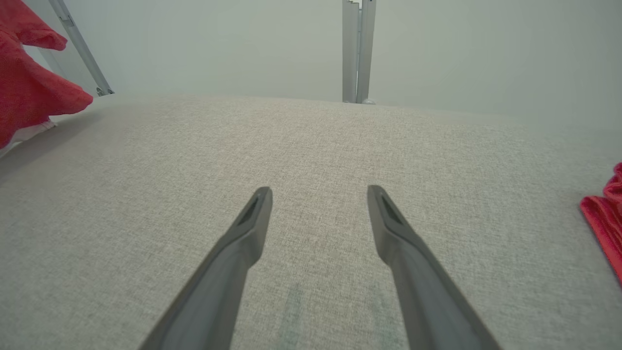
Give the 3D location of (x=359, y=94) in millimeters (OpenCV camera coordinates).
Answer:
(137, -224, 667)

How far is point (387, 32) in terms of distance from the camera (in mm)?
552

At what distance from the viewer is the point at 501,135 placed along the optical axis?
26.7 cm

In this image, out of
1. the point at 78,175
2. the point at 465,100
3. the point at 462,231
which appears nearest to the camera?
the point at 462,231

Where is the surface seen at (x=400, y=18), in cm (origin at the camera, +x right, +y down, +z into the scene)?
(20.2, -35.0, 52.8)

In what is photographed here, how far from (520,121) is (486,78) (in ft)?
1.019

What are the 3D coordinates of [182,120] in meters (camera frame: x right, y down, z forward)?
(-0.180, -0.076, 0.336)

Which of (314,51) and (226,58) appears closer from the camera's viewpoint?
(314,51)

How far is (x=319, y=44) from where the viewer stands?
1.986 ft

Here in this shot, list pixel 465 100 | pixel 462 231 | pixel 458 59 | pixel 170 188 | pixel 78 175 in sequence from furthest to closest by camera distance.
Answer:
1. pixel 465 100
2. pixel 458 59
3. pixel 78 175
4. pixel 170 188
5. pixel 462 231

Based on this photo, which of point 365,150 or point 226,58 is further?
point 226,58

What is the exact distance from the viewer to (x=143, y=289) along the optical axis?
15.4 centimetres

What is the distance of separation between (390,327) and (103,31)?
1.170 meters

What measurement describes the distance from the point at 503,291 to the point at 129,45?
3.657 ft

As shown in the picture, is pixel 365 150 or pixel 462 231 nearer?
pixel 462 231

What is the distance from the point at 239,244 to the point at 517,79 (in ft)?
2.296

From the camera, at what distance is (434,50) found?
542mm

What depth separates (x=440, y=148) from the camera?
0.810 ft

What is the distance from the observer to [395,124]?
29.5 centimetres

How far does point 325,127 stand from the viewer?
293 millimetres

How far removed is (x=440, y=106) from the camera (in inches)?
24.11

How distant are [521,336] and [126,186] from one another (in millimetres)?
322

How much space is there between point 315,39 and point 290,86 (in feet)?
0.488
